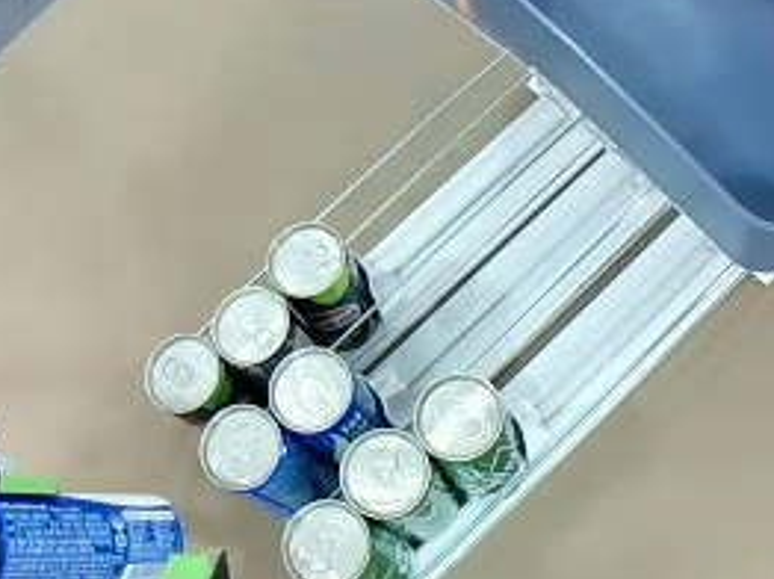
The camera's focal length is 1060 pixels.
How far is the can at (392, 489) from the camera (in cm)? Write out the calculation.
Real size ≈ 4.9 cm
Endpoints: (366, 516), (427, 455)
Apparent size = sqrt((427 - 366)^2 + (516 - 455)^2) = 86 px
Distance from the camera = focal length * real size / apparent size = 1060 * 4.9 / 86 = 60.4 cm
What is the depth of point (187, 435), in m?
0.766
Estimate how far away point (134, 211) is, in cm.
84.0
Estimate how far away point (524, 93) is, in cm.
82.6
